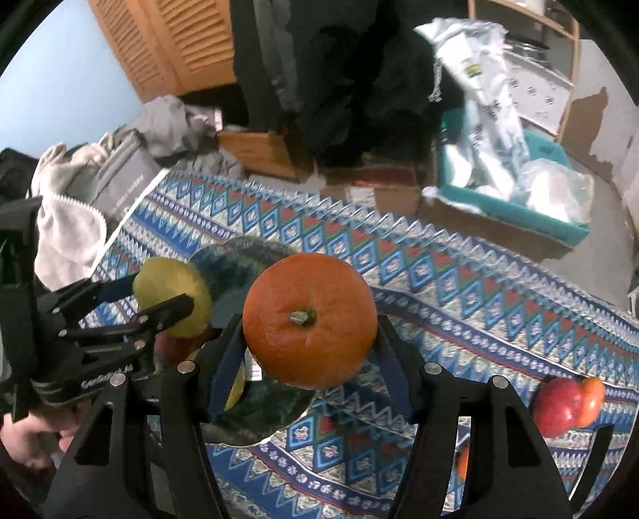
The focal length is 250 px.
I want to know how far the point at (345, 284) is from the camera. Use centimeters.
about 9.8 centimeters
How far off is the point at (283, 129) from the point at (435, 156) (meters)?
about 0.474 meters
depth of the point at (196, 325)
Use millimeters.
about 186 millimeters
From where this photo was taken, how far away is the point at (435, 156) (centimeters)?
about 41.0 centimeters
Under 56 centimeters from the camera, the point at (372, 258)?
yes
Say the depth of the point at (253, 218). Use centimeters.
about 35.6 centimeters
